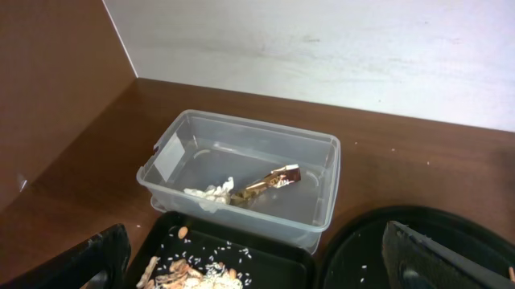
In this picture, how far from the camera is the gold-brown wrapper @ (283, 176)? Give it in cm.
From the look of it, the gold-brown wrapper @ (283, 176) is 50cm from the camera.
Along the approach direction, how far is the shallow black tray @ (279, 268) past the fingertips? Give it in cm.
Measured along the approach axis, the fingertips are short of the shallow black tray @ (279, 268) by 22cm.
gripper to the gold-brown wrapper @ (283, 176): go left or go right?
Relative to my fingers, the gold-brown wrapper @ (283, 176) is on my right.
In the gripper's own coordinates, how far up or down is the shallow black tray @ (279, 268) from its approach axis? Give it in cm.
In the gripper frame, the vertical correction needed to align with the shallow black tray @ (279, 268) is 29cm down.
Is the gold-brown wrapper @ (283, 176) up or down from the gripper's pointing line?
In the end effector's frame, the vertical direction toward the gold-brown wrapper @ (283, 176) is down.
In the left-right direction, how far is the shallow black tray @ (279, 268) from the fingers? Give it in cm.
In the left-right direction, the shallow black tray @ (279, 268) is displaced from the claw by 3cm right.
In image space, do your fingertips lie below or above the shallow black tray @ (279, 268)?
In the image, the fingertips are above the shallow black tray @ (279, 268).
